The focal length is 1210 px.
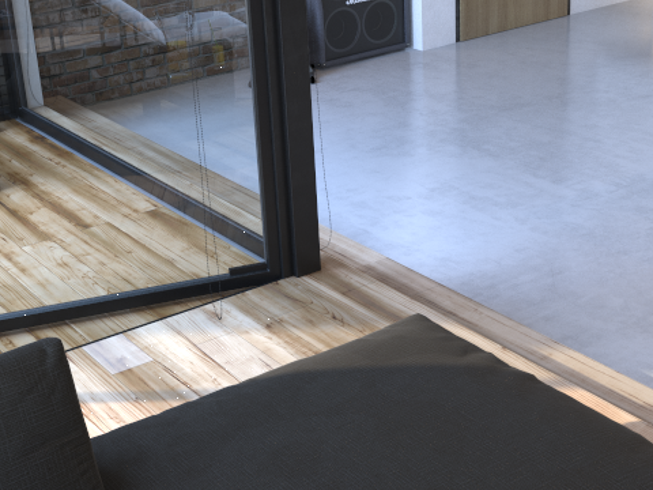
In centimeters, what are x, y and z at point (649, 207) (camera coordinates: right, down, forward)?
(133, -15, 504)

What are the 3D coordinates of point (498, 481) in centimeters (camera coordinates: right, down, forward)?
(33, 45, 232)

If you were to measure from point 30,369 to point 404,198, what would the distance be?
3218 mm

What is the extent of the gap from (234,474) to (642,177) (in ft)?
11.3

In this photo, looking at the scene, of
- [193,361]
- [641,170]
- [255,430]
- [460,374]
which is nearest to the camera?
[255,430]

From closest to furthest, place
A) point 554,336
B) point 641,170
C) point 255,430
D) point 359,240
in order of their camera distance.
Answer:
point 255,430 < point 554,336 < point 359,240 < point 641,170

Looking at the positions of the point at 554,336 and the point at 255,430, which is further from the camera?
the point at 554,336

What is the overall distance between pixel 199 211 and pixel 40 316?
620 millimetres

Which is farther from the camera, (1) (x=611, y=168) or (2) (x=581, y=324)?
(1) (x=611, y=168)

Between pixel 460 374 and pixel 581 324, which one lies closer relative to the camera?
pixel 460 374

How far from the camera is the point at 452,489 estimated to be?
7.56ft

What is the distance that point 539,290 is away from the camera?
4.38m

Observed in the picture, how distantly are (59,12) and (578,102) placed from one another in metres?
3.54

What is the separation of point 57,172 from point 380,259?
50.6 inches

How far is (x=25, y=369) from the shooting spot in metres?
2.22

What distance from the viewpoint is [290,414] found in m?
2.58

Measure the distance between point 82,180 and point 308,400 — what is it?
1.48m

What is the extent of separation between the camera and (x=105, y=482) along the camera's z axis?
2.43m

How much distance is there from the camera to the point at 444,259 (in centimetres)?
467

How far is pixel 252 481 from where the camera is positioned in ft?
7.77

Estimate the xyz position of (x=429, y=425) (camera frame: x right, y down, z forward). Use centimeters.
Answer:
(21, 37, 251)

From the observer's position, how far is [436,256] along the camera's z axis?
4.70 m

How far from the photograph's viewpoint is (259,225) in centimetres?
404
